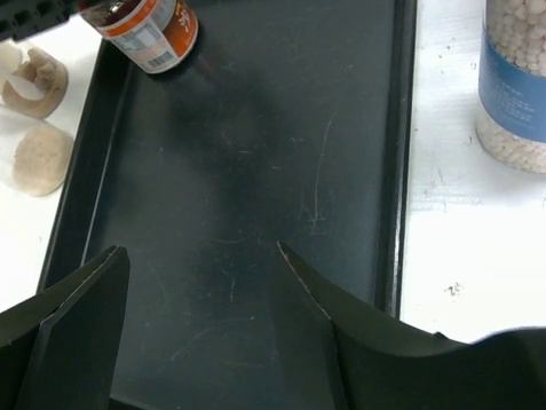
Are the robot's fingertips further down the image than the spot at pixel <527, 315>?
No.
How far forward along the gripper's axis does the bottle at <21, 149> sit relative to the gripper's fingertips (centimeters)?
Estimated 16.5 centimeters.
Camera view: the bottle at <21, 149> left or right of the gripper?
The bottle at <21, 149>? left.
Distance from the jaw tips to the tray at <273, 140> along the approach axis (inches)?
I'd say 5.3 inches.
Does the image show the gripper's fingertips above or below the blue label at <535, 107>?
In the image, the gripper's fingertips are below the blue label at <535, 107>.
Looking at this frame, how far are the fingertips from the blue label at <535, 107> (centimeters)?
roughly 13.7 centimeters
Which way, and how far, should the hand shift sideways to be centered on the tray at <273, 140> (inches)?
1.8 inches right.
